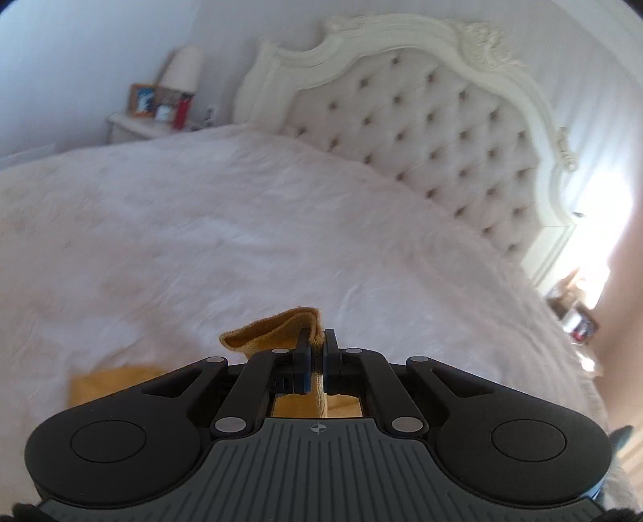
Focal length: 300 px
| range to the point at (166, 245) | 438 millimeters |
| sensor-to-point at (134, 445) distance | 48 millimeters |
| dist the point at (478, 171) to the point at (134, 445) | 1350 millimeters |
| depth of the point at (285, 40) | 1082 millimeters |
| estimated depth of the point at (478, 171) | 1094 millimeters |
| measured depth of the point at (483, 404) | 63 millimeters |
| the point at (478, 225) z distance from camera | 1180 millimeters |
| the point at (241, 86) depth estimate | 1182 millimeters |
